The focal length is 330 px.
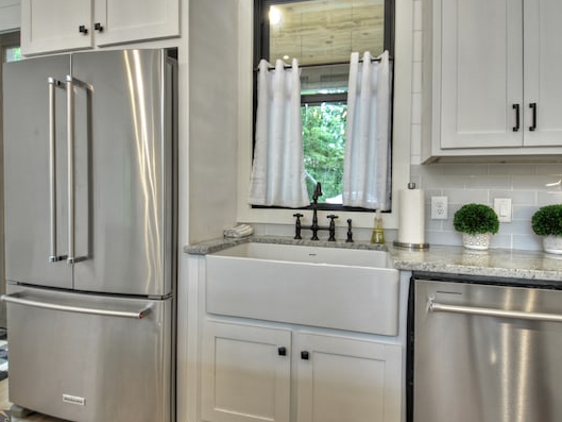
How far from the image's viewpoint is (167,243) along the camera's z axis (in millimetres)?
1529

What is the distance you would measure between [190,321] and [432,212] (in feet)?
4.51

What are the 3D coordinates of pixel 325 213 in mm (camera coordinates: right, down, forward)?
(275, 12, 2051)

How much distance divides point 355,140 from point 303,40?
2.46 ft

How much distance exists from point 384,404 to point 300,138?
142 cm

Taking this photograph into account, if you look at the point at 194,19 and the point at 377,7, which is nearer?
the point at 194,19

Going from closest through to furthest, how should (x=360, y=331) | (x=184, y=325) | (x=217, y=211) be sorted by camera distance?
(x=360, y=331) → (x=184, y=325) → (x=217, y=211)

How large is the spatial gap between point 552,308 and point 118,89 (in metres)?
1.92

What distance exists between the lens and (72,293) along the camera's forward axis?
1.61m

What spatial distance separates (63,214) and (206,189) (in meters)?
0.67

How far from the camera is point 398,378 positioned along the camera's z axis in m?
1.31

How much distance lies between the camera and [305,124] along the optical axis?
212 centimetres

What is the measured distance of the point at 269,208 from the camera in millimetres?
2110

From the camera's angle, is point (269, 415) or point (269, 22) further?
point (269, 22)

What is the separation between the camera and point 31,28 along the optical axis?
178 cm

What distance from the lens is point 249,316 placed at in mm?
1467

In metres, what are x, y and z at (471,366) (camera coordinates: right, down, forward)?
(0.70, 0.57, 1.22)

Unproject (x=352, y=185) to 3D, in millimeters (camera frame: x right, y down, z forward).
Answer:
(419, -151, 1952)

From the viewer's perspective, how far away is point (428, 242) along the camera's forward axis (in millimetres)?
1827

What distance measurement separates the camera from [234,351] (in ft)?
4.93

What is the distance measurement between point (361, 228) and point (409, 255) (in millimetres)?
529

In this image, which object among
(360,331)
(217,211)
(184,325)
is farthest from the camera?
(217,211)

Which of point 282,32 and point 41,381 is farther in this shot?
point 282,32
